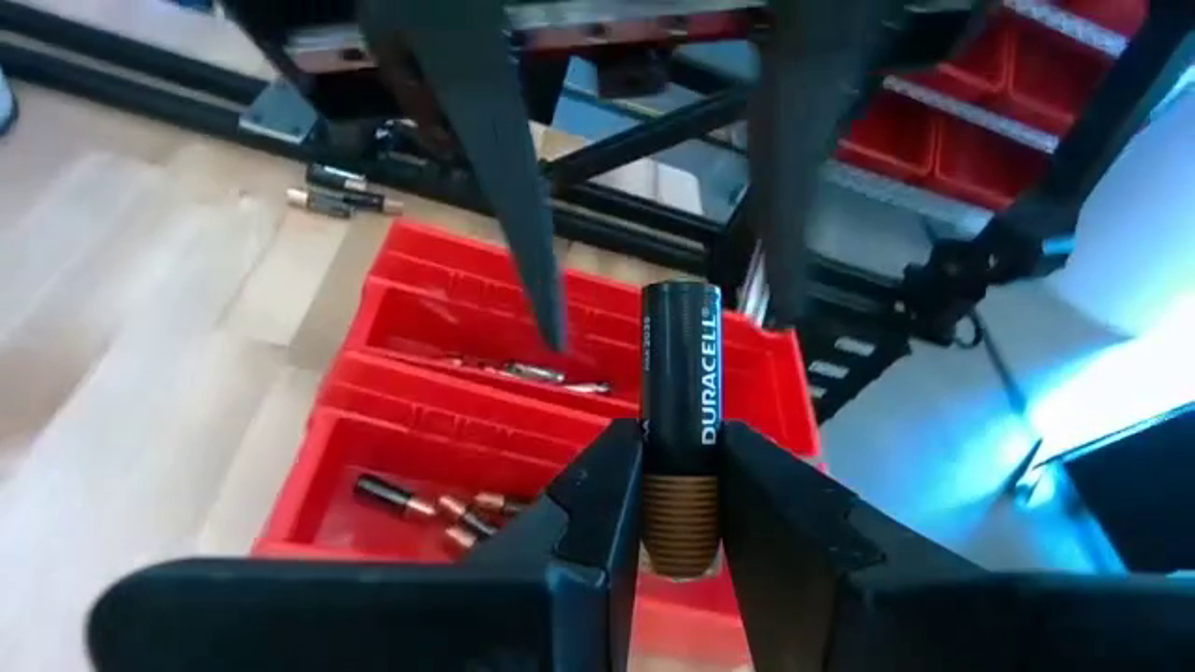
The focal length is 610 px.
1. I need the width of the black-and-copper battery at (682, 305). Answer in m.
0.013 m
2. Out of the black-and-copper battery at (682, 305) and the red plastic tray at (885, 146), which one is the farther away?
the red plastic tray
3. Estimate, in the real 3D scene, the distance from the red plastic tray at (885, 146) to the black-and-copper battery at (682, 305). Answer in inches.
93.4 in
